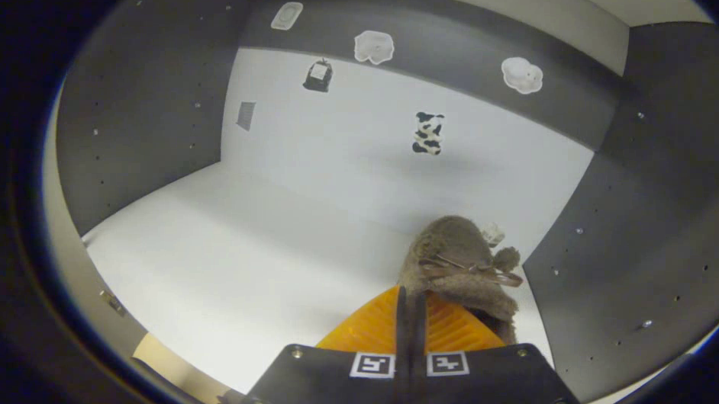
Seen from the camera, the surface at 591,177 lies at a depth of 181 mm.
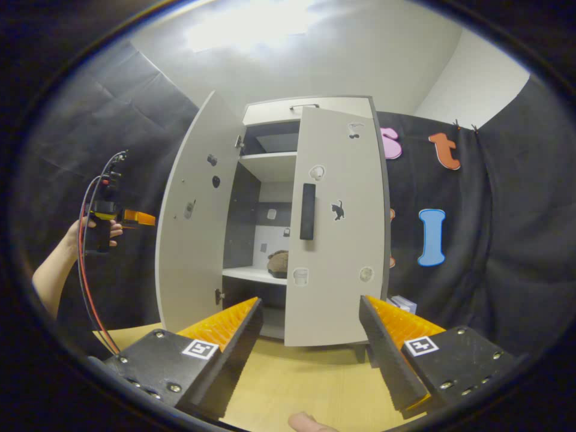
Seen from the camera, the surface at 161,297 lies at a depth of 304 mm.
